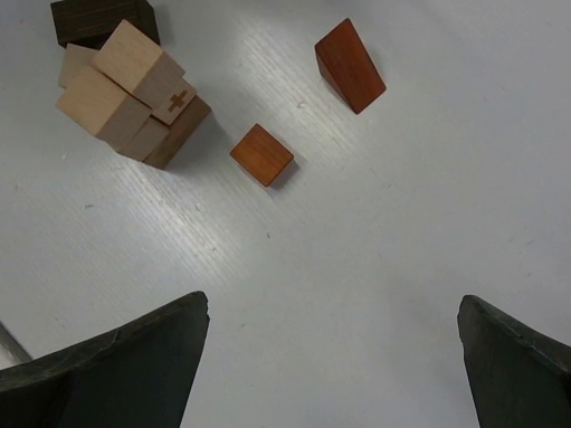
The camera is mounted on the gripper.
Tapping the cube at (98, 105) on its left edge sends it which way, away from the centre or toward the centre of the image?

Toward the centre

Nudging the cube at (98, 105) so it sits nearer the image's vertical centre line means moving it which way, right or left?

Right

